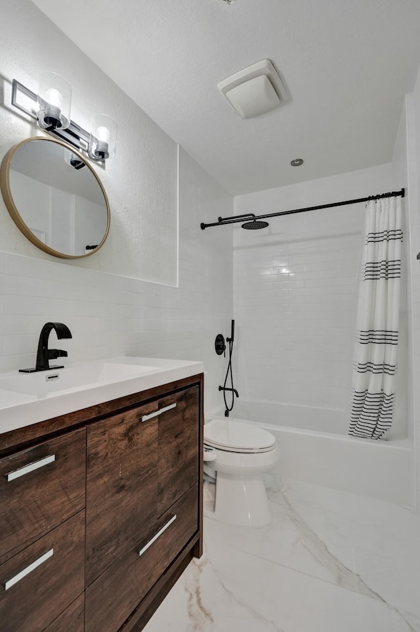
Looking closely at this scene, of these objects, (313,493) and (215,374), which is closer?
(313,493)

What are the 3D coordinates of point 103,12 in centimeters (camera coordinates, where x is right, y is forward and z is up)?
(-47, 140, 134)

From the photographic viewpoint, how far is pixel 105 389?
3.09ft

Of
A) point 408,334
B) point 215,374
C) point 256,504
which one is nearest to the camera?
point 256,504

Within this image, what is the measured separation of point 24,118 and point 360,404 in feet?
8.15

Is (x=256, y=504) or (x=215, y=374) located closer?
(x=256, y=504)

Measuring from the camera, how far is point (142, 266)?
195cm

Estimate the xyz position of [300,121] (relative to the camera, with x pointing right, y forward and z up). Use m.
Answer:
(0.61, 2.11, 1.30)

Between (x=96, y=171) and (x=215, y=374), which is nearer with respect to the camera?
(x=96, y=171)

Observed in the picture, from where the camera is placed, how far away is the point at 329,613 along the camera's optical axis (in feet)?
3.99

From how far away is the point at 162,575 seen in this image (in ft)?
4.00

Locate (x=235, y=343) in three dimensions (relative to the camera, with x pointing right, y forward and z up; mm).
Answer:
(264, 3213, -284)

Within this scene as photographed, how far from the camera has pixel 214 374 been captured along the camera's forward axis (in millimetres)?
2764

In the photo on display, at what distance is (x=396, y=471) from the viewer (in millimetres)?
2008

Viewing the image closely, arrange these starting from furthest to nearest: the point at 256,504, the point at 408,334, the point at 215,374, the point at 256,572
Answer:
the point at 215,374 > the point at 408,334 > the point at 256,504 > the point at 256,572

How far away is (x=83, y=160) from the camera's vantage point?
1.52 m

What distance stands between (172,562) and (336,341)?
2.14 meters

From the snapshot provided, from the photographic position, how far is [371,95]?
6.20 feet

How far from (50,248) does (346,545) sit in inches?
79.0

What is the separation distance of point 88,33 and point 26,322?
1.38m

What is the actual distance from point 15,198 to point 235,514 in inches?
75.1

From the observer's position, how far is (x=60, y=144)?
4.66 ft

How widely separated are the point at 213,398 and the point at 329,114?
2259 mm
